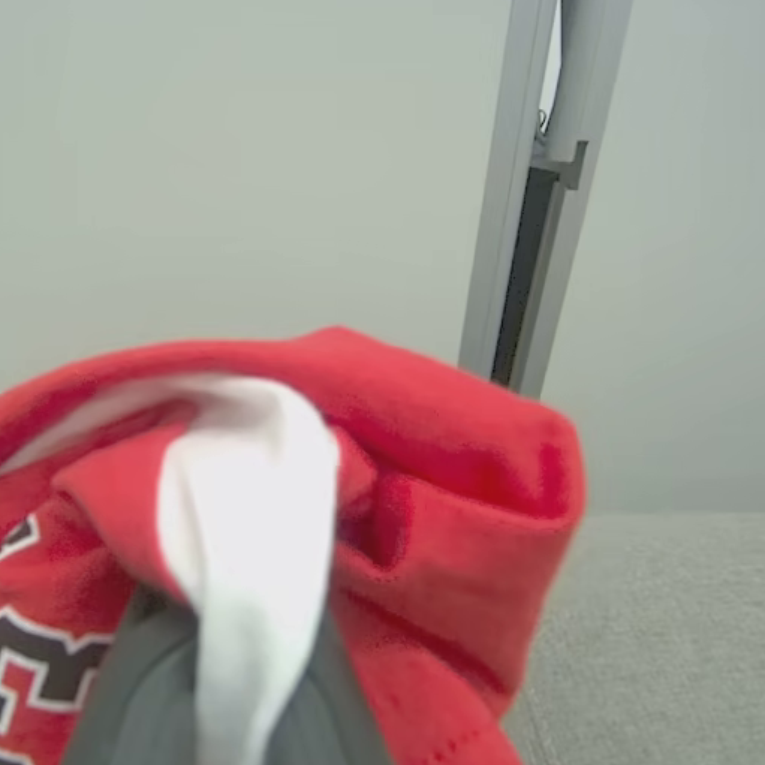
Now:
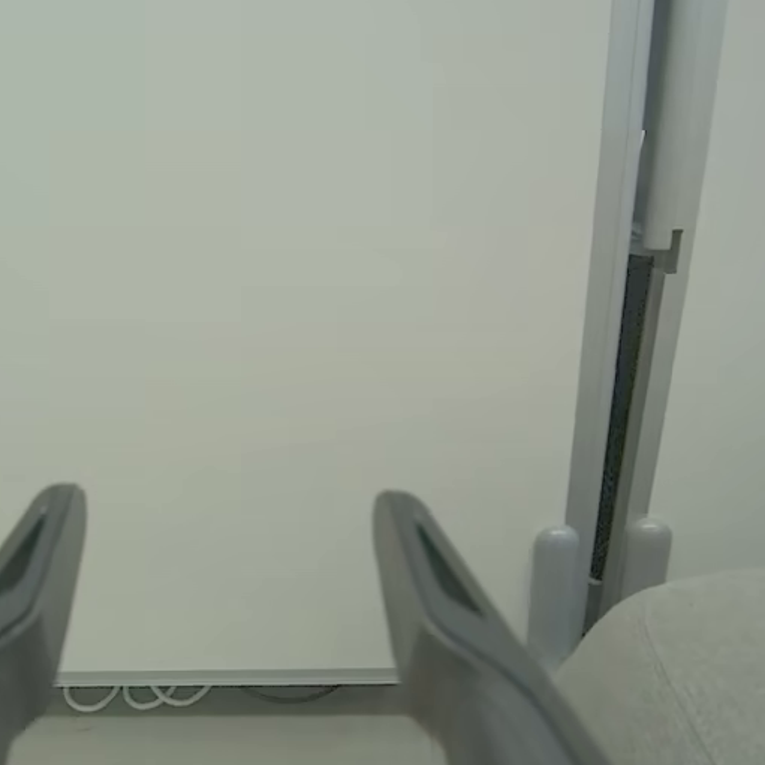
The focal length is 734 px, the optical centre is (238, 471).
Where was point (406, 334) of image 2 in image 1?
[286, 241]
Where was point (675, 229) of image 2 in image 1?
[581, 141]
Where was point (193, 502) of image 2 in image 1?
hidden
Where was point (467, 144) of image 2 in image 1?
[360, 20]
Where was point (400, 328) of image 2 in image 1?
[279, 234]
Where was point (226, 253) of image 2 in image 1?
[82, 132]
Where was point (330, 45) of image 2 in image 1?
out of view
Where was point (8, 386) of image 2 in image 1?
out of view
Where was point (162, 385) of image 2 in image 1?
[12, 284]
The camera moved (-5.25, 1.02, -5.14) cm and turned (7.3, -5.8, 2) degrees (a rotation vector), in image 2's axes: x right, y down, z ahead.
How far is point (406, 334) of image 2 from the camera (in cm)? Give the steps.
Match in image 1: (286, 241)
Lens distortion: small
Without the rotation = (286, 241) rotated by (-7.3, 5.8, -2) degrees = (352, 336)
Shift in x = 352 - 406 = -54 px
Pixels from centre = 352 - 238 = 114 px
Depth = (focal length · move right - pixels from centre · move ahead) / shift = (734 · (-5.25) - 114 · (-5.14)) / (-54) = (-3853.5 - (-585.96)) / (-54) = -3267.54 / (-54) = 60.5 cm
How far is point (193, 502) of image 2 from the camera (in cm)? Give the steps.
Match in image 1: hidden, so can't triangulate
Depth ≈ 69.4 cm
